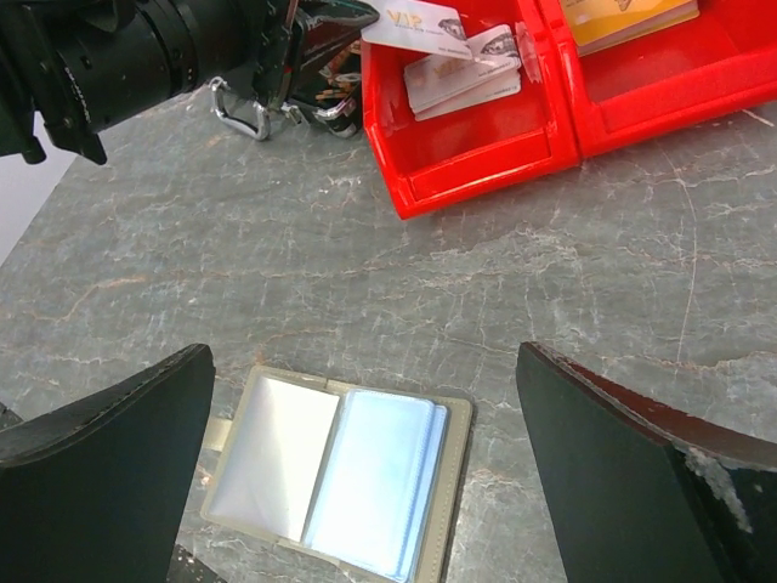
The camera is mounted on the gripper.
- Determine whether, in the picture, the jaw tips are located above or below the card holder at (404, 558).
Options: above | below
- above
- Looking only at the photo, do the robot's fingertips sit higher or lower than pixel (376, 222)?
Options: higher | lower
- lower
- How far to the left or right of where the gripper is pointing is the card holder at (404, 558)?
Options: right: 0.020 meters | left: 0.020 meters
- right: 0.020 meters
